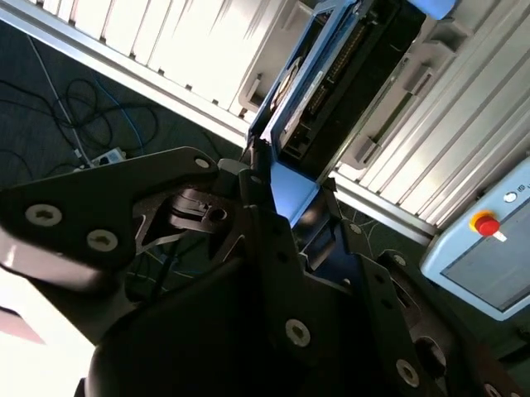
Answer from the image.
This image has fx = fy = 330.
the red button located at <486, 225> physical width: 29 mm
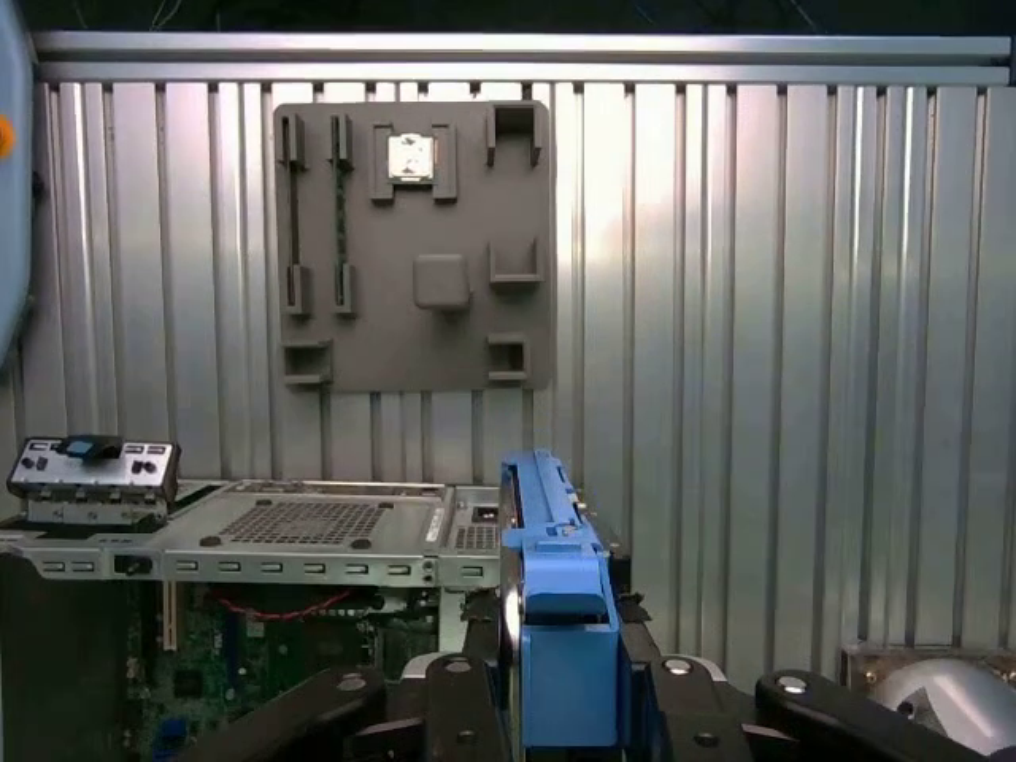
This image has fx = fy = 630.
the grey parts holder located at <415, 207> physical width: 205 mm
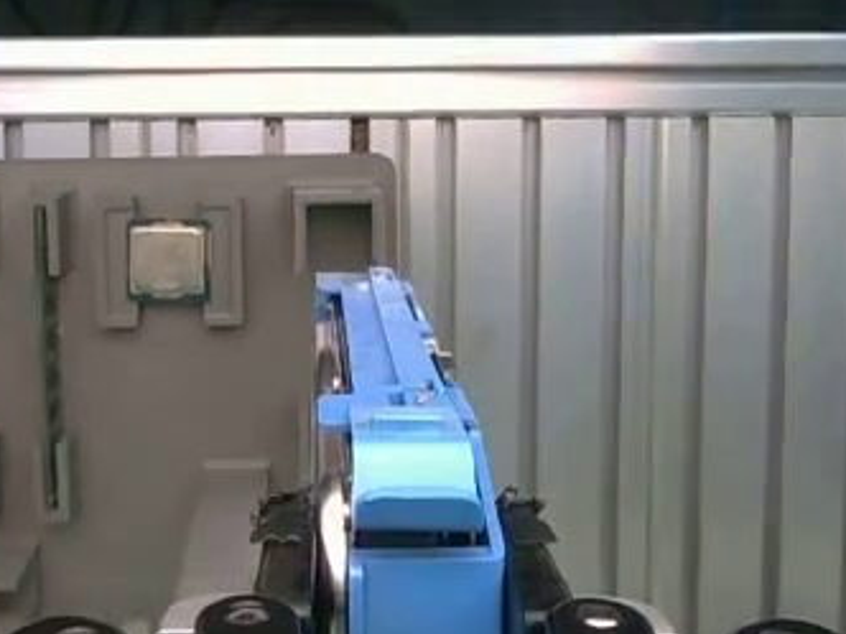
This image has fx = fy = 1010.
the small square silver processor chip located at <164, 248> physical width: 35 mm
